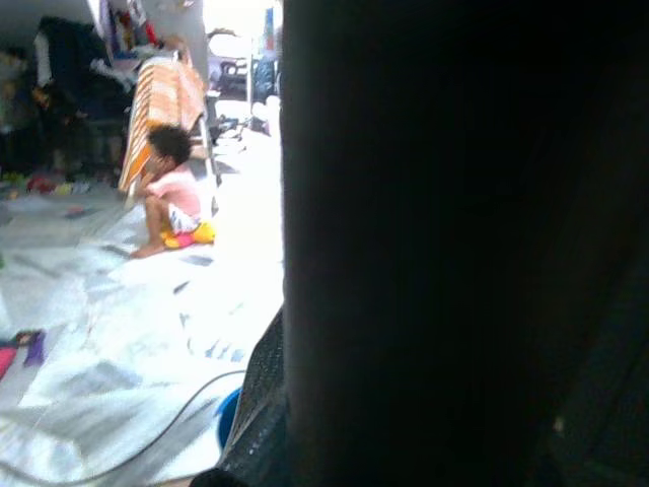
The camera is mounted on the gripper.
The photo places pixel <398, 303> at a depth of 62 mm.
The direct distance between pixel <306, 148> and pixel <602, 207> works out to 41 mm.
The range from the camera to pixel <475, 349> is 63 mm.
